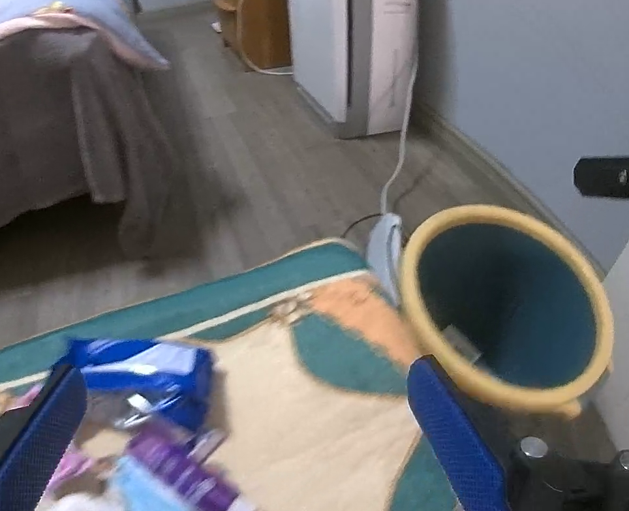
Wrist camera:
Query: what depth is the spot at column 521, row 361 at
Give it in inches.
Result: 20.5 in
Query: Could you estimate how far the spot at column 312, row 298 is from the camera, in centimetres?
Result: 40.3 cm
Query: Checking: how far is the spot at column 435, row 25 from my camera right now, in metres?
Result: 0.934 m
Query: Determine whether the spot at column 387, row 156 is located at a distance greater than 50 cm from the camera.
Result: yes
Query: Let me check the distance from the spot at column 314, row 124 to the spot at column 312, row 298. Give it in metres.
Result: 0.877 m
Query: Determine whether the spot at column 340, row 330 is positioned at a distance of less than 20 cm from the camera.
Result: no
